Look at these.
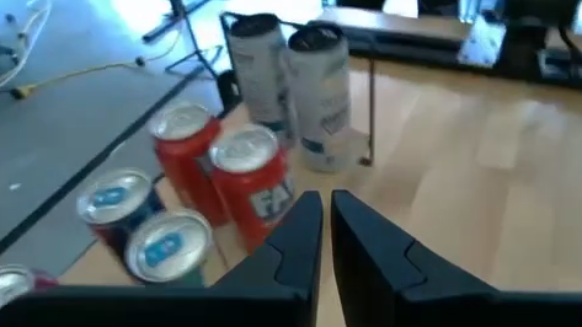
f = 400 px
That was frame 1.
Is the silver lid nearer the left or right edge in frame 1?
left

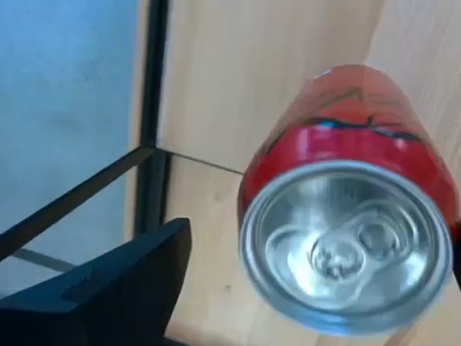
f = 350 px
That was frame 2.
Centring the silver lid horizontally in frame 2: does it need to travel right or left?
left

